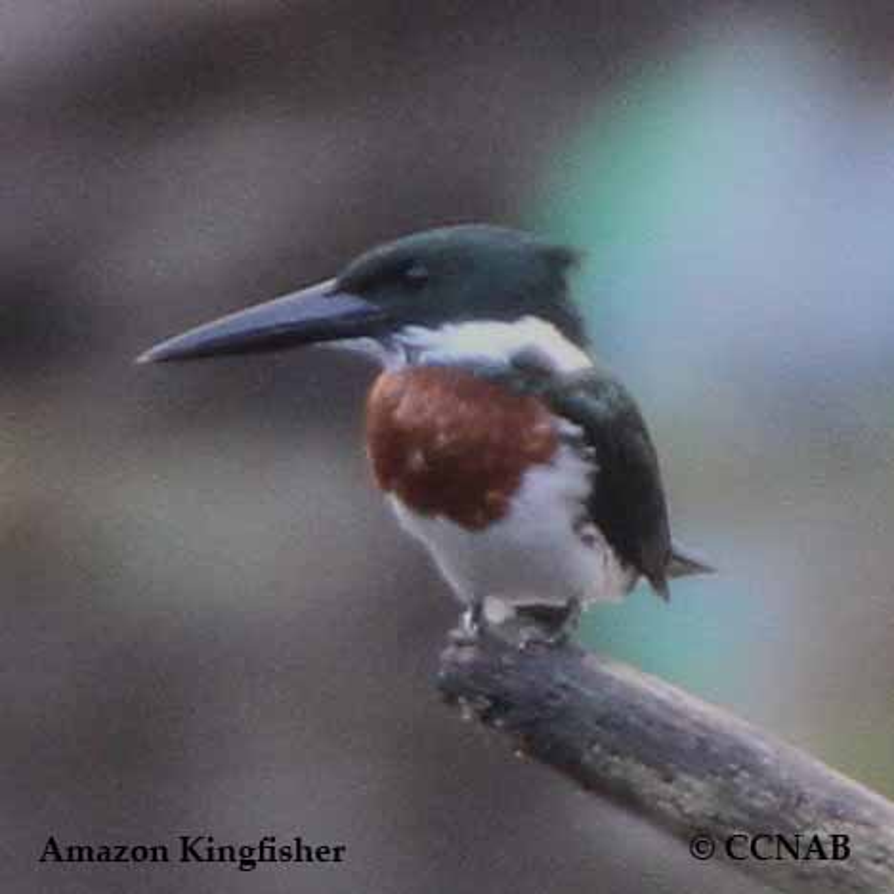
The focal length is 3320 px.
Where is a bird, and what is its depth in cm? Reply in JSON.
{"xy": [488, 419], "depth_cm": 92.2}
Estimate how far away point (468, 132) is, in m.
1.034
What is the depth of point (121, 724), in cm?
101.4
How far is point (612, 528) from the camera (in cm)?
93.2
